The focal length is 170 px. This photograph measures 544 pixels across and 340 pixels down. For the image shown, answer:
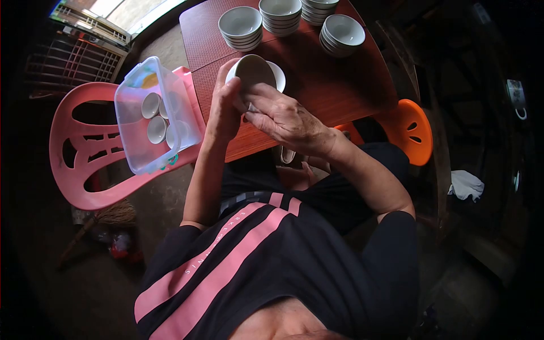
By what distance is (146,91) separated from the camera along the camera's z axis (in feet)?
1.66

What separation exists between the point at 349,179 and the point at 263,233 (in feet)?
0.54

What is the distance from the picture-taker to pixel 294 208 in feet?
1.22

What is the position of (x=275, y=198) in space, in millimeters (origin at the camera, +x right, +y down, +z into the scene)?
(17, 78, 419)

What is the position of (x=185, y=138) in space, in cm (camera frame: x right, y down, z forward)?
(-26.5, -9.0, 50.3)

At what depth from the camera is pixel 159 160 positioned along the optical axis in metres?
0.41

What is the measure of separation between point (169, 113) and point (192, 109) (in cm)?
16.5

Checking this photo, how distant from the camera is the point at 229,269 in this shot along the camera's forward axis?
0.19 meters

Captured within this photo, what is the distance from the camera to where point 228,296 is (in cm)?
15.3

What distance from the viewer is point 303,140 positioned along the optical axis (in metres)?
0.22

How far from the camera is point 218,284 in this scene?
0.17 metres

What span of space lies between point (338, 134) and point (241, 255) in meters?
0.22

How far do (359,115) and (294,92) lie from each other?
19.9 cm

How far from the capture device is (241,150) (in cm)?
46.0

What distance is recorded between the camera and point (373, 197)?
0.26 m

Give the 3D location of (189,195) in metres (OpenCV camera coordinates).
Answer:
(-0.158, 0.057, 0.321)

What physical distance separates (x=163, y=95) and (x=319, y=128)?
404mm
